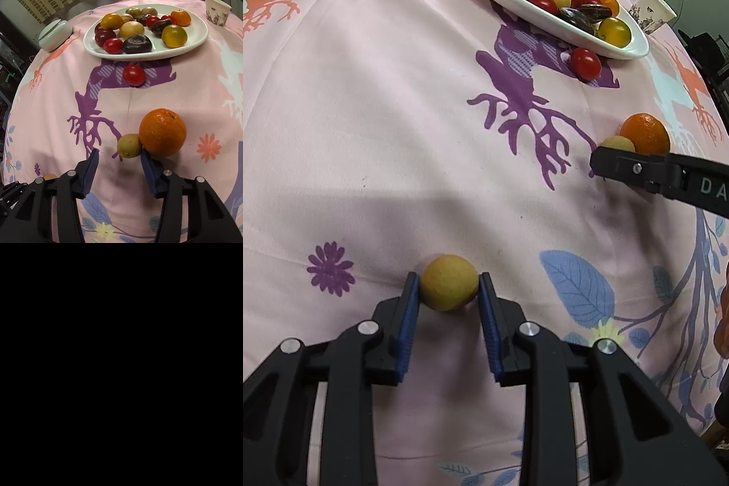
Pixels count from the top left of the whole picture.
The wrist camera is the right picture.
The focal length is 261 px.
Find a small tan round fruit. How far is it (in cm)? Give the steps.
Pixel: (448, 288)
Edge pixels: (418, 283), (479, 283)
Size in pixels = 479 − 418 = 61 px
Real size ≈ 2.7 cm
Distance = focal length × real size / size in pixels = 261 × 2.7 / 61 = 11.6 cm
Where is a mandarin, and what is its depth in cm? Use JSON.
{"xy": [645, 132], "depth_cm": 14.7}
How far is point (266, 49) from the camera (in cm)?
14.1
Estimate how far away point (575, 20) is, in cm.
17.3
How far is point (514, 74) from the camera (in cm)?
17.3
